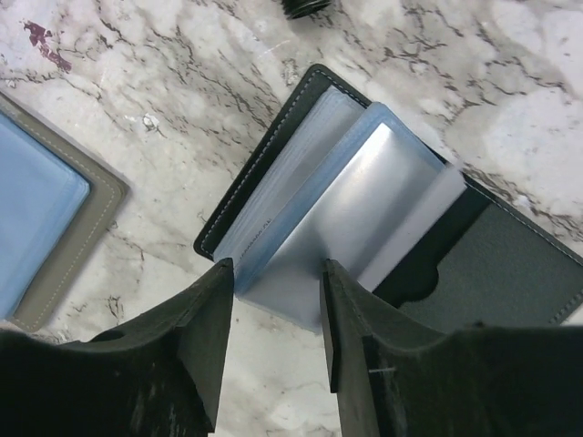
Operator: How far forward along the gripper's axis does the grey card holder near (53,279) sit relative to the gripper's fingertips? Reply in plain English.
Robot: The forward offset of the grey card holder near (53,279) from the gripper's fingertips along the gripper's pointing direction is 15 millimetres.
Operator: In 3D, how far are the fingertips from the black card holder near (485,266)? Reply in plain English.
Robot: The straight-line distance between the gripper tips and the black card holder near (485,266) is 100 millimetres.
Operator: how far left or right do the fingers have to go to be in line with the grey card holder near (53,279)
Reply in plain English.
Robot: The left/right displacement of the grey card holder near (53,279) relative to the tool tip is 120 millimetres left.
